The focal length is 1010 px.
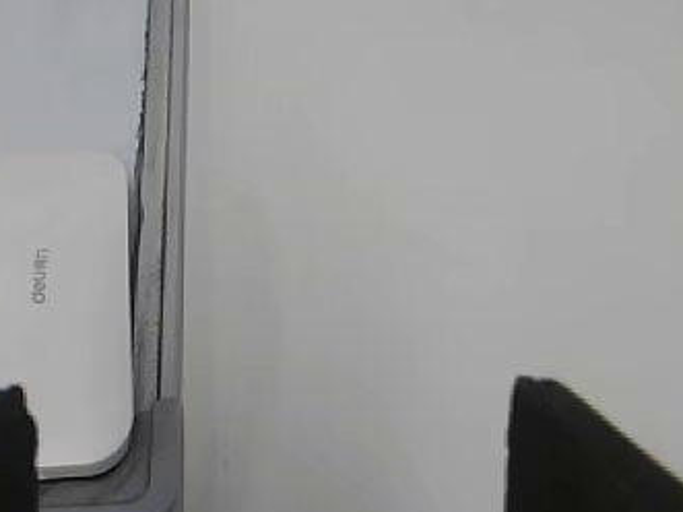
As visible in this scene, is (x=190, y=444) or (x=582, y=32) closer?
(x=190, y=444)

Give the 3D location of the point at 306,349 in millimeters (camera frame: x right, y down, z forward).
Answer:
(-13, 34, 365)

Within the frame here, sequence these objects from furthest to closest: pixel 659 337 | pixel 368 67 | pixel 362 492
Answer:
1. pixel 368 67
2. pixel 659 337
3. pixel 362 492

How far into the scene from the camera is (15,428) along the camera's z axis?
107mm

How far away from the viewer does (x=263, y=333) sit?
0.367 metres

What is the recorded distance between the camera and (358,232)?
40.0 cm

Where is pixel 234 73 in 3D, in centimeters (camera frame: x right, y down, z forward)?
(-4.8, -8.1, 44.7)

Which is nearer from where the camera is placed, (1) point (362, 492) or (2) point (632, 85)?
(1) point (362, 492)

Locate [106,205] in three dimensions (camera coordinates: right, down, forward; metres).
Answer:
(-0.086, -0.018, 0.364)

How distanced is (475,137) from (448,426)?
14.1 centimetres

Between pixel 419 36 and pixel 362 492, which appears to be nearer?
pixel 362 492

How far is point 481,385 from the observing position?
0.364m

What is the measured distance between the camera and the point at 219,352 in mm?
360

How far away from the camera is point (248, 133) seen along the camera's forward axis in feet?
1.397

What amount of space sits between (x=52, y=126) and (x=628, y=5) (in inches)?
11.19

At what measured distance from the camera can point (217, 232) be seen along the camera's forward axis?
0.392 meters

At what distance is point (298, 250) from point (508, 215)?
0.290ft

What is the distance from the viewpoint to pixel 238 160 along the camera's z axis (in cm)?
41.6

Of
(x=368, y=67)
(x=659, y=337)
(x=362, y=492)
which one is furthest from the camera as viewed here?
(x=368, y=67)

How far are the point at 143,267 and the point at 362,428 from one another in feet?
0.322

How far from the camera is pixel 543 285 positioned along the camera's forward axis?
0.394 m

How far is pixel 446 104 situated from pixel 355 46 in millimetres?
52

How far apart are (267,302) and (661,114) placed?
8.09 inches
